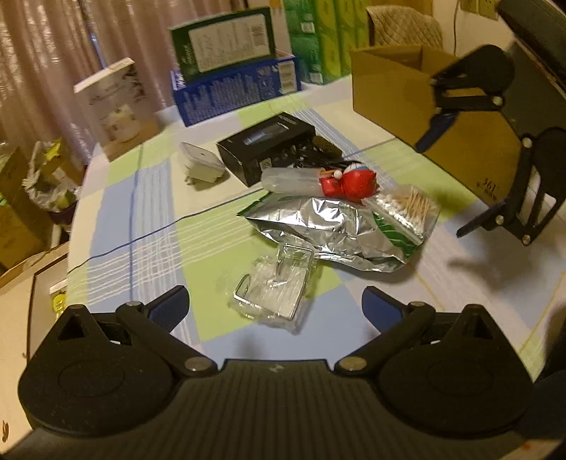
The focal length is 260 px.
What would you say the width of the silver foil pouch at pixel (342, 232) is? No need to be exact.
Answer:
6 cm
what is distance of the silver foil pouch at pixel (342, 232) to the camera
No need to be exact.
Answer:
25 cm
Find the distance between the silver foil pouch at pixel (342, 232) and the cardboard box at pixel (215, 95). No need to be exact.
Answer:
41 cm
